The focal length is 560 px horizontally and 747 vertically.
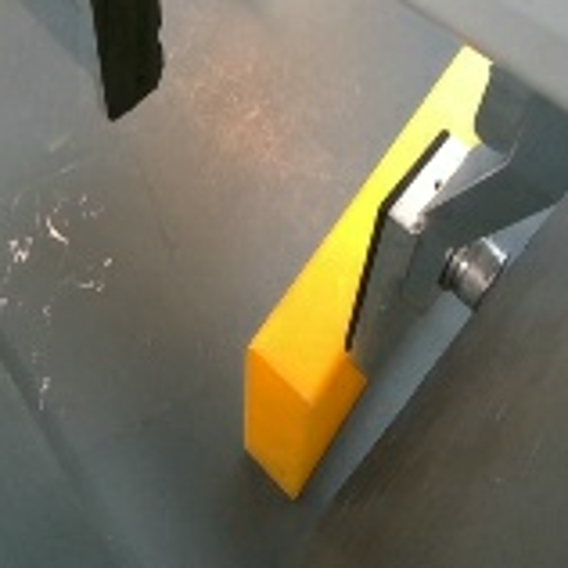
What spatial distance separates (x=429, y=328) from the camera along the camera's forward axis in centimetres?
20.6

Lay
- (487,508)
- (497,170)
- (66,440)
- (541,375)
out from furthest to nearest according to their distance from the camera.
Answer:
(66,440), (541,375), (487,508), (497,170)

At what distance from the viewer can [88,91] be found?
250 mm

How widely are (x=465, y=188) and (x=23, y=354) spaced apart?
0.511ft

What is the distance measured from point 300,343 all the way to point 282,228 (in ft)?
0.286

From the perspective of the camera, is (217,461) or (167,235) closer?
(217,461)

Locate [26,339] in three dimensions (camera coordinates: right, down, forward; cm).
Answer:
(-9.3, 1.5, 19.3)

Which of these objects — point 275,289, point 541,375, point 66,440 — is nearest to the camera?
point 541,375

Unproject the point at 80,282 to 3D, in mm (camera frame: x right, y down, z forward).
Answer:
(-77, -1, 205)

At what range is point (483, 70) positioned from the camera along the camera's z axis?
0.186m

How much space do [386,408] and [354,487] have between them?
0.032 m

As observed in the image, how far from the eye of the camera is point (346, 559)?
0.147 meters

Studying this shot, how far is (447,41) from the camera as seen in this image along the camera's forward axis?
10.80 inches

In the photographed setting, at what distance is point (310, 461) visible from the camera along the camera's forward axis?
0.537 ft

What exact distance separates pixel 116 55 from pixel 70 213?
0.244 feet

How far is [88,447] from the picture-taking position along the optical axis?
0.584 ft

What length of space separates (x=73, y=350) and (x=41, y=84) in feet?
0.366

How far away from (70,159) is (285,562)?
15.2cm

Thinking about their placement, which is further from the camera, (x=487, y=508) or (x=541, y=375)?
(x=541, y=375)

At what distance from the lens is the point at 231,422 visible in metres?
0.186

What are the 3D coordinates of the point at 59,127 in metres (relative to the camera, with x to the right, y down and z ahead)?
(-0.099, -0.052, 0.239)

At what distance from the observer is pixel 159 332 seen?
199mm
